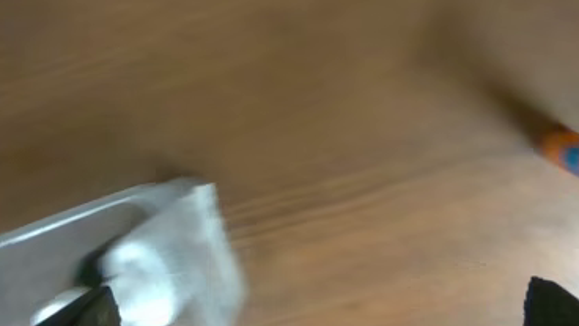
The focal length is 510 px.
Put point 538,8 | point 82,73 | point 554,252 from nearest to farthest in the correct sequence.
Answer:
1. point 538,8
2. point 554,252
3. point 82,73

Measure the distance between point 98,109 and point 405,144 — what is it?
0.245m

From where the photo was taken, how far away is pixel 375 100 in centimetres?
37.9

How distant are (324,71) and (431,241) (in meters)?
0.153

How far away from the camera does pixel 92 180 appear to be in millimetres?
426

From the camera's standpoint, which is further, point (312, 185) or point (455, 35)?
point (312, 185)

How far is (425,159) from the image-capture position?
381 mm

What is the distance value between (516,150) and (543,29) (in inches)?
3.49

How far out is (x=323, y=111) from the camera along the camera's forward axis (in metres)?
0.386

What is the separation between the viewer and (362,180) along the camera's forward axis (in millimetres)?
391

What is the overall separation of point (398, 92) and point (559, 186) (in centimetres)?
13.6

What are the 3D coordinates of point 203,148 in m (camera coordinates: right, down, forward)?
(-0.067, -0.012, 0.406)

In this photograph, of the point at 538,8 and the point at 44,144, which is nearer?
the point at 538,8

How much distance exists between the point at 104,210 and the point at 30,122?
9.5 centimetres

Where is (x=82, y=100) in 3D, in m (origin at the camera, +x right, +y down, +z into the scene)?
(-0.167, -0.051, 0.414)

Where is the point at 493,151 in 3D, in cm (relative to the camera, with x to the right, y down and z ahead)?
(15.0, -0.8, 37.3)

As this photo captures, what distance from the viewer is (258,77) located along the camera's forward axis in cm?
38.9

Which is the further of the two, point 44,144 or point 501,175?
point 44,144

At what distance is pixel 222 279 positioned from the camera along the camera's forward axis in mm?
379

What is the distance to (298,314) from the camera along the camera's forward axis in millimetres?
420

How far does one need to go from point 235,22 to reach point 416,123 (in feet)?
0.513

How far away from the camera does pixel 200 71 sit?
39.5cm

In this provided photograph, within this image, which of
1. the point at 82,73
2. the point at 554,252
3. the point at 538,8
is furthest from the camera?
the point at 82,73
